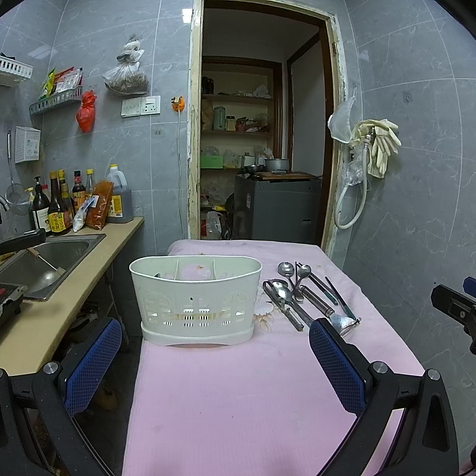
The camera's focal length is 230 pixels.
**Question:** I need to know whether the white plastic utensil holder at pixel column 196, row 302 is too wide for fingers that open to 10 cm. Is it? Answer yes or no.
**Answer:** yes

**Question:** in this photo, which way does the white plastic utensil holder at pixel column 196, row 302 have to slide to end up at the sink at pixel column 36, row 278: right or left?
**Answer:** left

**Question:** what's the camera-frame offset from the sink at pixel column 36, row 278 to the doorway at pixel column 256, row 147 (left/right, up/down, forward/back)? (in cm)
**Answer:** right: 108.4, up: 118.3, forward: 142.5

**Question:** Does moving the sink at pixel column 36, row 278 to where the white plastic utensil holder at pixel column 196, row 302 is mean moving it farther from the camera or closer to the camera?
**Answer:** closer

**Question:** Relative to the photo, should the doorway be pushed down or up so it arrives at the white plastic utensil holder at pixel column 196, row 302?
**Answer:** down

